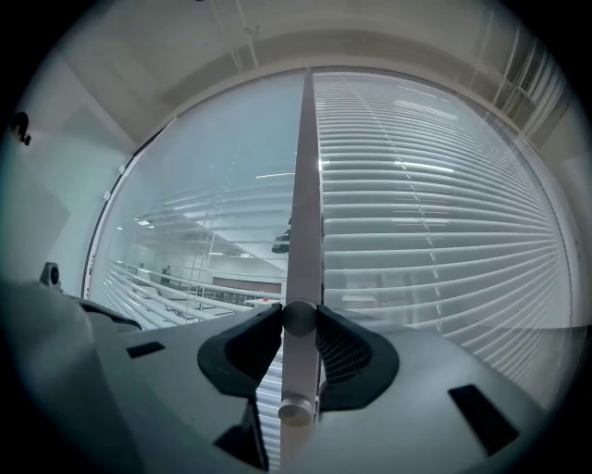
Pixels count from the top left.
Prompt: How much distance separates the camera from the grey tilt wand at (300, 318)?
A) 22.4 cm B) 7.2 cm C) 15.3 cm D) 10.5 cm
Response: D) 10.5 cm

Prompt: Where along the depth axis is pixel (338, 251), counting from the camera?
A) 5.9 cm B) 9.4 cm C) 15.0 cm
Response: C) 15.0 cm

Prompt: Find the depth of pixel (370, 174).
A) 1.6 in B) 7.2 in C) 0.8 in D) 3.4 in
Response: B) 7.2 in

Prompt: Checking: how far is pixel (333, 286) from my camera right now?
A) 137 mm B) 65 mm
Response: A) 137 mm

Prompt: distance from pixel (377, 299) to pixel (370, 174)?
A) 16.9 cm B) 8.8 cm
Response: A) 16.9 cm

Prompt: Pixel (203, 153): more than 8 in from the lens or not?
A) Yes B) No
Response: A) Yes

